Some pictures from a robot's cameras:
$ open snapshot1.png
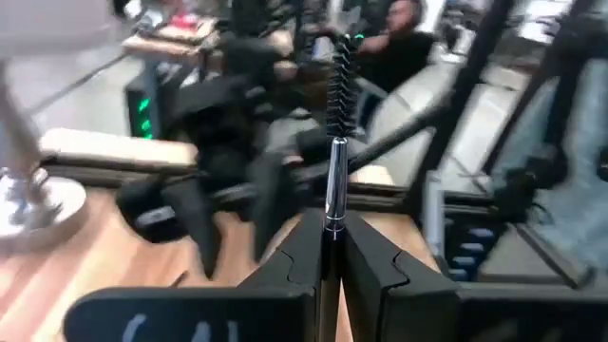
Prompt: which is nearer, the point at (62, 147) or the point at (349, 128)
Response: point at (349, 128)

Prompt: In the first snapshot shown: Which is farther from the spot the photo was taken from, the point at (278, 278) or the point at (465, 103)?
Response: point at (465, 103)

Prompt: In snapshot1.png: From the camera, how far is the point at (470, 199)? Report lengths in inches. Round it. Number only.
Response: 27

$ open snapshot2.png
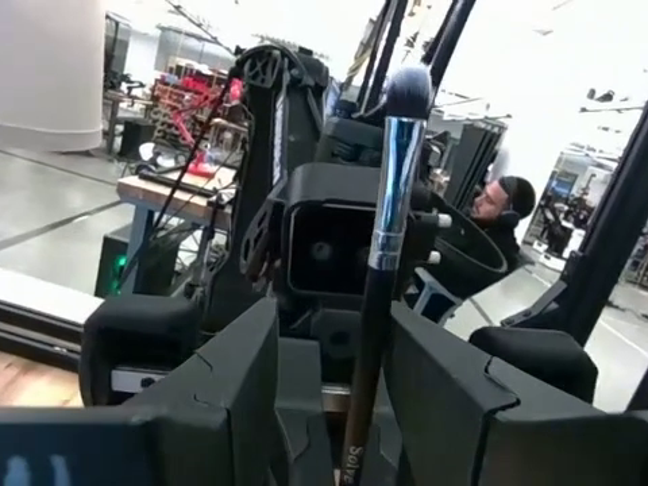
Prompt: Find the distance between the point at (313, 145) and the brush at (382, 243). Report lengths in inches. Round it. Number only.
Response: 11

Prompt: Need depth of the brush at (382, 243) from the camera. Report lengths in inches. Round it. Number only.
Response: 4

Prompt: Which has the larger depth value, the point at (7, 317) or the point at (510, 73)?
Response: point at (510, 73)

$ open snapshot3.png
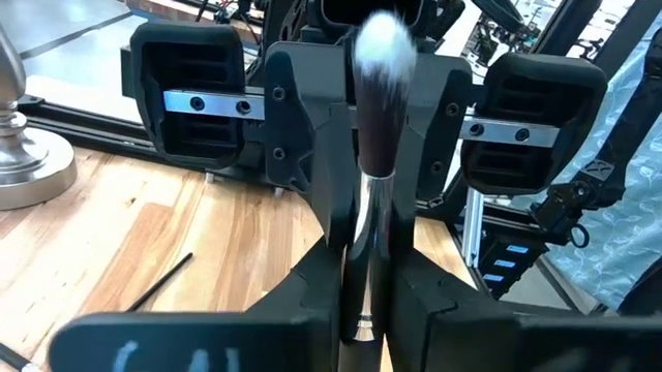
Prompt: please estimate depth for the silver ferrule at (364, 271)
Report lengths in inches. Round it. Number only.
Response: 3

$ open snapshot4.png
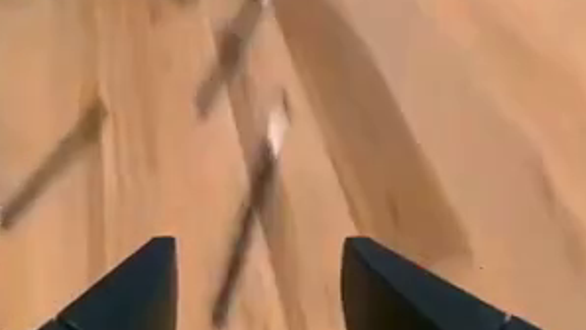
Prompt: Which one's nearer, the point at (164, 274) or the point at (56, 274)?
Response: point at (164, 274)

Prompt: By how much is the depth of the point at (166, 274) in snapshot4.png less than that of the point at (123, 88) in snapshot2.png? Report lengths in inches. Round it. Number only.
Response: 180

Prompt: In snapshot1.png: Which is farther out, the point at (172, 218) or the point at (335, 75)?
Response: point at (172, 218)

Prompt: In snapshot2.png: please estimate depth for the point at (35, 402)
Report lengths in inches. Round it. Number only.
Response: 17

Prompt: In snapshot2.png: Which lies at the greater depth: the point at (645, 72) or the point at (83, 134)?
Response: point at (645, 72)

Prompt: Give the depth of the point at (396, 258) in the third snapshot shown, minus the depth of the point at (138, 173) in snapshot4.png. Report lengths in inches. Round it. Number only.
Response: -11

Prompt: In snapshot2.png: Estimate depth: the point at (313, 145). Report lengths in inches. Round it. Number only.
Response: 14

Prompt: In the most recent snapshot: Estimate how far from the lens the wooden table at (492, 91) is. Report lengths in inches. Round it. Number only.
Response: 13

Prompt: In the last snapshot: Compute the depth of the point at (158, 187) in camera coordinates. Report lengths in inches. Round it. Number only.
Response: 14

